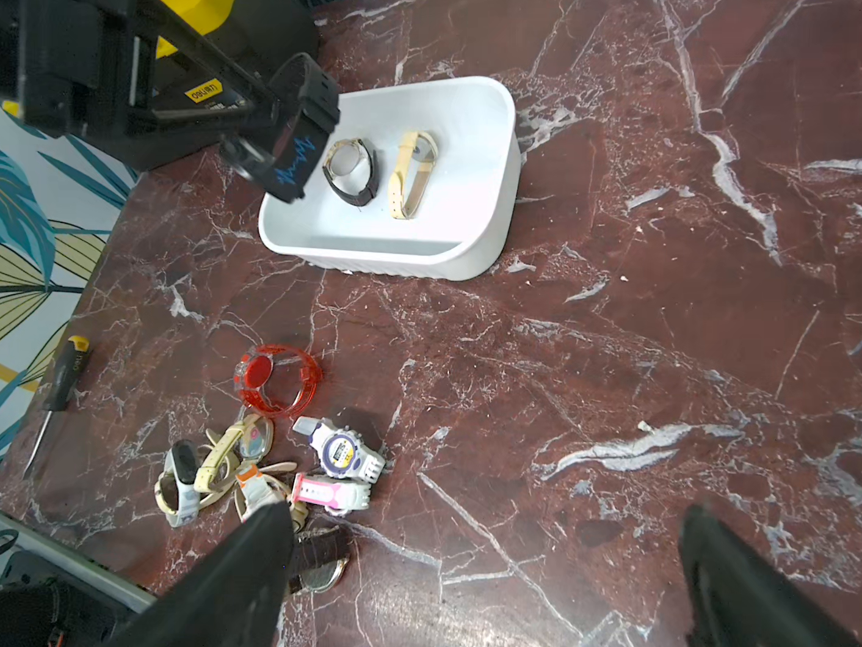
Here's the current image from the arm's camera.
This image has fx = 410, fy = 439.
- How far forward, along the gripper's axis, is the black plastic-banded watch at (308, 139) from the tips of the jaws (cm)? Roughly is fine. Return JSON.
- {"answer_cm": 17}
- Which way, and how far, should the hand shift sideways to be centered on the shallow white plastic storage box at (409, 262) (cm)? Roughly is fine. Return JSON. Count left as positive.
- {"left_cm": 5}
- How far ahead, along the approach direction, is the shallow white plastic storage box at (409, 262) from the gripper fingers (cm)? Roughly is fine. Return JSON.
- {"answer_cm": 22}
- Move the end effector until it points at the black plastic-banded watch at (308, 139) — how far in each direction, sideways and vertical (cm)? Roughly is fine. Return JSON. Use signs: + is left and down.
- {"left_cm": 9, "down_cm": -6}
